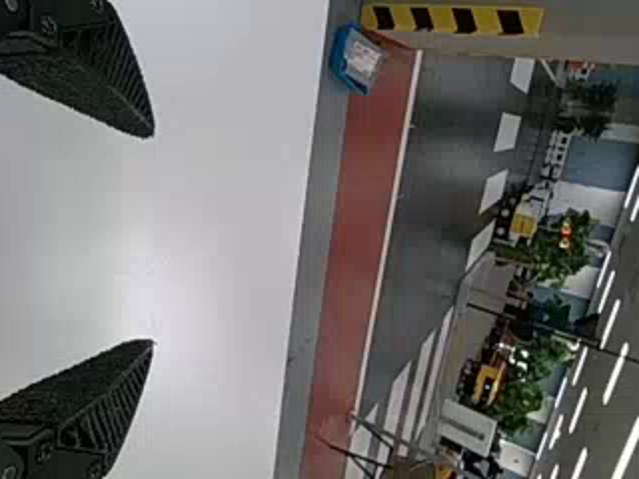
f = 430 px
Measure how far the point at (610, 198) and the point at (286, 396) are from each other.
a. 46.5 metres
b. 12.1 metres
c. 6.2 metres
d. 23.7 metres
=> b
Measure how far the point at (462, 458) and the point at (486, 150) are from each other.
a. 7.9 metres
b. 5.2 metres
c. 2.2 metres
d. 3.4 metres
=> b
Measure how far the point at (562, 368) and the point at (464, 428) are from each other.
a. 1.5 metres
b. 6.2 metres
c. 12.6 metres
d. 3.0 metres
=> b
Is it the point at (286, 396) or the point at (464, 428) that's closer to the camera?
a. the point at (286, 396)
b. the point at (464, 428)
=> a
Please verify whether the lens is less than 3 metres from the point at (462, 458).
a. Yes
b. No
=> b
Which is nearer in depth, the point at (486, 150) or the point at (562, 368)?
a. the point at (562, 368)
b. the point at (486, 150)
=> b
What's the depth of the point at (610, 198) in this frame?
a. 2.5 metres
b. 24.2 metres
c. 5.4 metres
d. 11.4 metres
=> d
